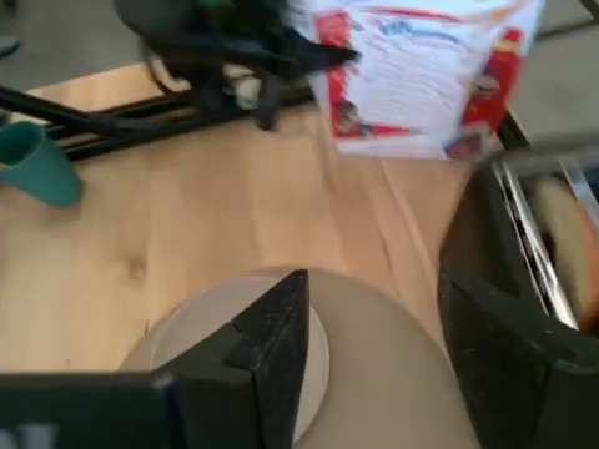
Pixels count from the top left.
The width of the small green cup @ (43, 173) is 6.7 cm.
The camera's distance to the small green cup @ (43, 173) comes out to 49.2 cm.
